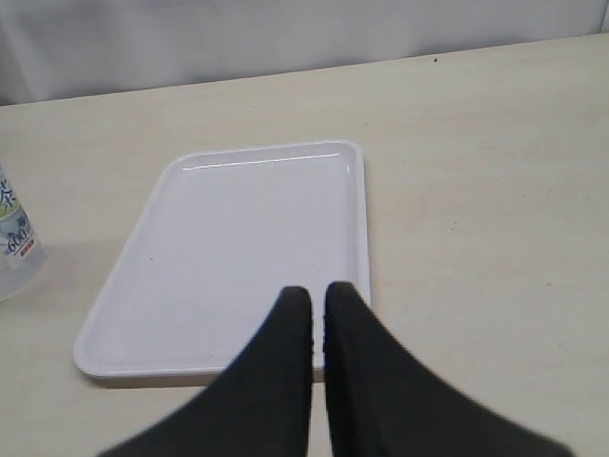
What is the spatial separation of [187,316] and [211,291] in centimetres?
2.6

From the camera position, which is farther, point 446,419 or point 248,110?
point 248,110

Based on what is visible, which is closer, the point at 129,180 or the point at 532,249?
the point at 532,249

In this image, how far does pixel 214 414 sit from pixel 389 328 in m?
0.293

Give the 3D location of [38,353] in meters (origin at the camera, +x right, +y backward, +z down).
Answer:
(-0.183, -0.371, 0.086)

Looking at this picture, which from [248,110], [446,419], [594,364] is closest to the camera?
[446,419]

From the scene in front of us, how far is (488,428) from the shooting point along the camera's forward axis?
62 mm

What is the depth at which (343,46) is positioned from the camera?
68.7 cm

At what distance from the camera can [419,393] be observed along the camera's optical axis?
7.2 cm

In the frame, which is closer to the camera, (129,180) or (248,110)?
(129,180)

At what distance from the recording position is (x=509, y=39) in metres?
0.679

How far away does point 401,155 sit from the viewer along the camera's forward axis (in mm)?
510

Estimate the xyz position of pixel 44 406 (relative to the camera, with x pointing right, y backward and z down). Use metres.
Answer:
(-0.161, -0.337, 0.110)

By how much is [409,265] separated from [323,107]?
0.281 m

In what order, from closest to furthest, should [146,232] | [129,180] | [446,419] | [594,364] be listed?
1. [446,419]
2. [594,364]
3. [146,232]
4. [129,180]

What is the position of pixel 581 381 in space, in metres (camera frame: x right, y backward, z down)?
(0.153, -0.306, 0.085)

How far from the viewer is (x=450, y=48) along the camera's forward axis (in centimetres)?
68.7

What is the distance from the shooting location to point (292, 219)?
1.473 ft

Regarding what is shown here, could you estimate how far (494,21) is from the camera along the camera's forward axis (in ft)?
2.175

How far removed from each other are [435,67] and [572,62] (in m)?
0.153

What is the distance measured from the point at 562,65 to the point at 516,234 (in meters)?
0.322

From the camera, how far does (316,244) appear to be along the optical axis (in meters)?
0.421

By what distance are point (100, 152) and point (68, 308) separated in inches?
9.63
